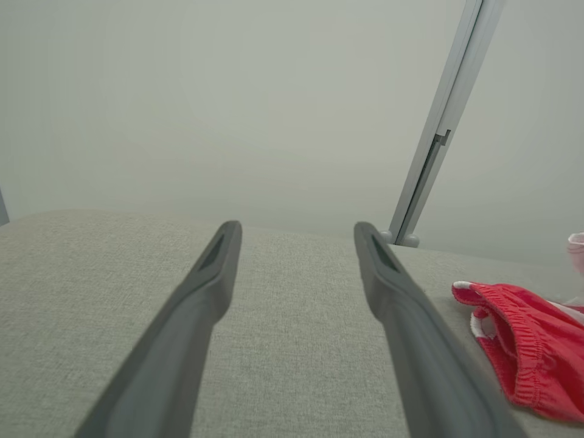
What's the depth of the point at 337,139 in this frame in cm? Reply in plain English.
The distance from the camera to the point at 337,139 is 64.6 cm.
Give me the range from the camera to the garment at 563,359. I need it in cm. Reply in plain English.
Along the camera's viewing axis, the garment at 563,359 is 20.6 cm out.
Which one is more in the foreground, the point at 3,89 or the point at 141,229? Reply in plain English.
Looking at the point at 3,89 and the point at 141,229, what sits nearer the lens is the point at 141,229.
How do the point at 460,160 and the point at 194,242 compare, which is closer to the camera? Reply in plain English.
Out of the point at 460,160 and the point at 194,242, closest to the camera is the point at 194,242.
Estimate the distance from the camera to the point at 240,81. I need it in cm. Reply in plain English.
Looking through the camera, the point at 240,81 is about 60.5 cm away.
